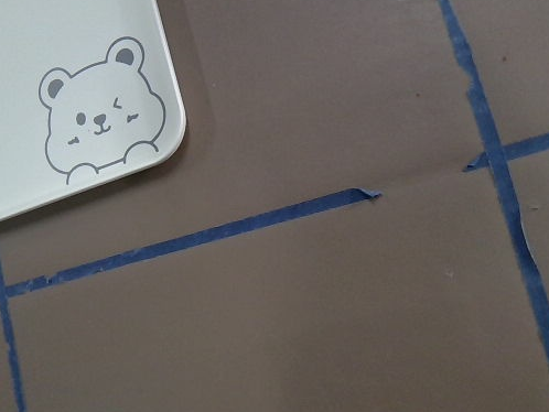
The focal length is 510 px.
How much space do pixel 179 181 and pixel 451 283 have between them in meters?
0.20

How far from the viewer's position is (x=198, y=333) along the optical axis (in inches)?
14.68

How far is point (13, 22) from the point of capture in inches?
16.97

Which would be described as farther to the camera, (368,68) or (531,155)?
(368,68)

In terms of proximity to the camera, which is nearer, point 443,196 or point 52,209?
point 443,196

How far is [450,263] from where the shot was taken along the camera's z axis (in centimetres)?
33.0

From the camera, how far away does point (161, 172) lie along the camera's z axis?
0.39 meters

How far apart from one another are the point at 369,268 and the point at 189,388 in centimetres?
15.9

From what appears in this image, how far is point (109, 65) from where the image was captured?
40.2 centimetres

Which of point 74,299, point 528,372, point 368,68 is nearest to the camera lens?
point 528,372

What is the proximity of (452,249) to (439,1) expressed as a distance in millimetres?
162

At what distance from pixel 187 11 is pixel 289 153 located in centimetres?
13.9

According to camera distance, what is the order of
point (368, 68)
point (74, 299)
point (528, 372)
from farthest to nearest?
point (74, 299), point (368, 68), point (528, 372)

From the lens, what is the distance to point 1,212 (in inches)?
16.58

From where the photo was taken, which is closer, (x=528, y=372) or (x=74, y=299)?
(x=528, y=372)

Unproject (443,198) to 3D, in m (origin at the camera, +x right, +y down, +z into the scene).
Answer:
(0.108, -0.005, 0.333)

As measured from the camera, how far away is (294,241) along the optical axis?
35.7 cm

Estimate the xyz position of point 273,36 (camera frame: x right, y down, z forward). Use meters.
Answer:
(0.000, -0.122, 0.368)

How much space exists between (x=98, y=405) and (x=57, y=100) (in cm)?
24.8

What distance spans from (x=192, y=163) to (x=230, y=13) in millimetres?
115

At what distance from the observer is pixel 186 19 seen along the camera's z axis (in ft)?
1.27

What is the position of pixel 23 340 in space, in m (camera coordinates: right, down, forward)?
(-0.208, 0.112, 0.413)

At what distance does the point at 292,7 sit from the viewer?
0.36 metres
